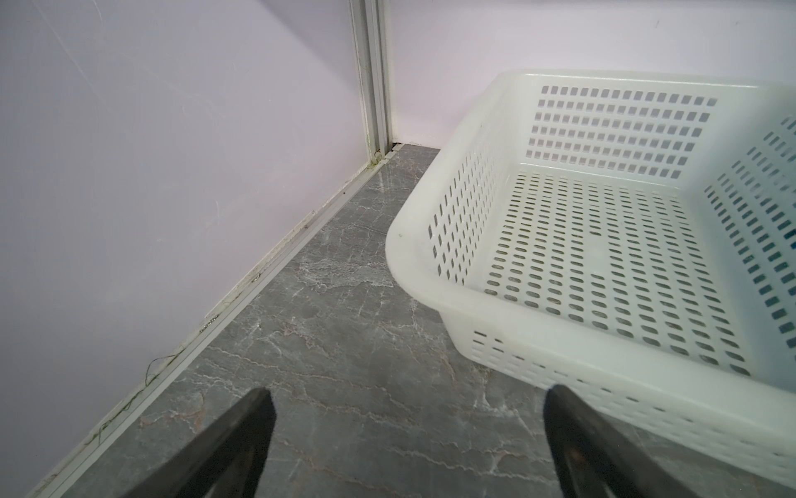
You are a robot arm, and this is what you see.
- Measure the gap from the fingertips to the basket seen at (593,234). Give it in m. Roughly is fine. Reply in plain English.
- Approximately 0.27 m.
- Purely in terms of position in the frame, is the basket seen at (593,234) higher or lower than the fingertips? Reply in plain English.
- The basket seen at (593,234) is higher in the frame.
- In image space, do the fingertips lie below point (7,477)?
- No.
